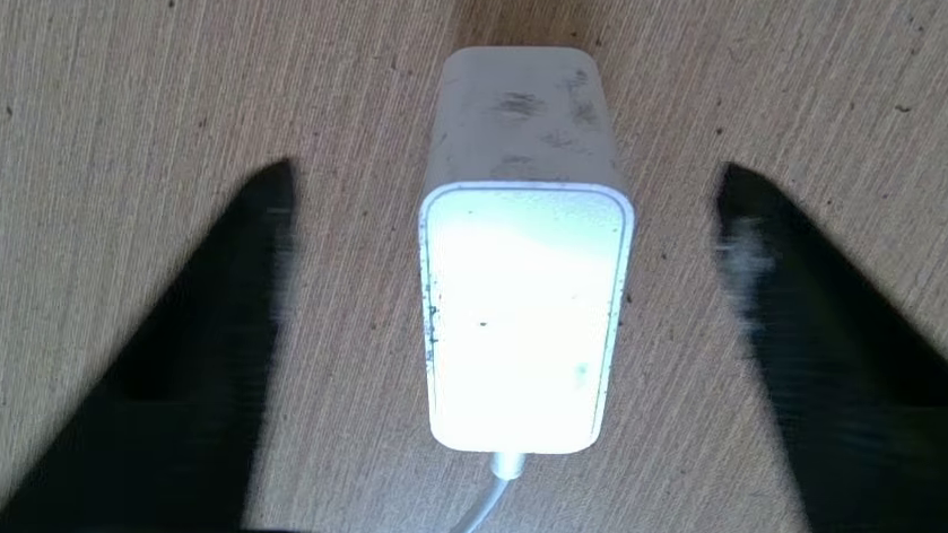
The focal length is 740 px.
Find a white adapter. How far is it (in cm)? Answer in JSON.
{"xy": [528, 219], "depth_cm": 9.7}
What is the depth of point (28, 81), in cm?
14.9
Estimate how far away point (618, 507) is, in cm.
17.3
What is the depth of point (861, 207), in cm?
14.9
